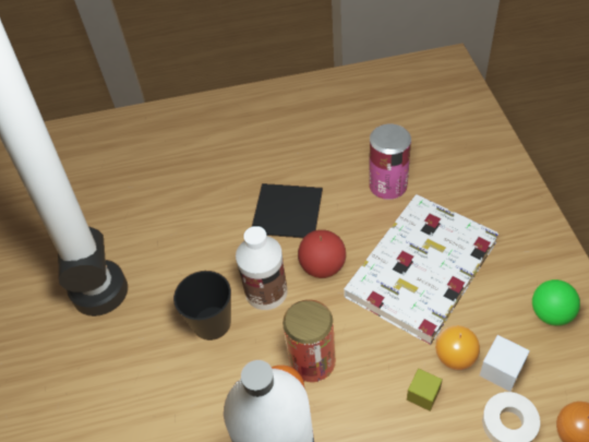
In this photo, of the spot at pixel (494,429) and the book located at (421,267), the more distant one is the book located at (421,267).
Between the bottle located at (269,419) and the spot at pixel (323,266), the one more in the foreground is the bottle located at (269,419).
Straight-line distance, the spot at pixel (379,128) to the book located at (421,267): 23 centimeters.
Judging by eye, the spot at pixel (404,132) is 109 centimeters from the camera.
